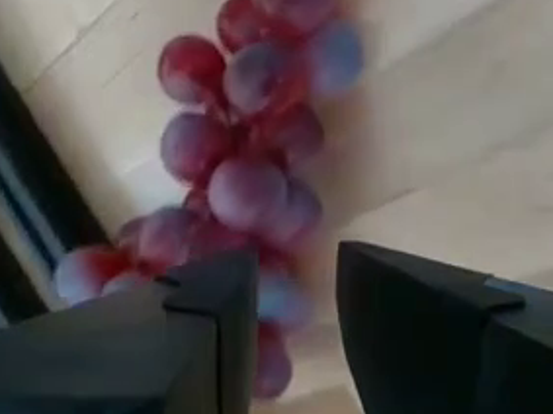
The z-distance from the camera to the surface at (x=71, y=231) is 206 mm.
The distance from the camera to the surface at (x=430, y=379) is 74 mm.
Measured in 3D, the distance from the surface at (x=495, y=82) to the surface at (x=71, y=231) is 137 mm.
Taking depth into account, the surface at (x=512, y=198) and the surface at (x=430, y=379) are 86 mm apart.
The distance between the camera and the surface at (x=249, y=108) comes out to 140 mm.
The extra depth of the surface at (x=90, y=145) over the surface at (x=495, y=82) is 64 mm.
The surface at (x=90, y=145) and the surface at (x=249, y=108) are 85 mm apart.
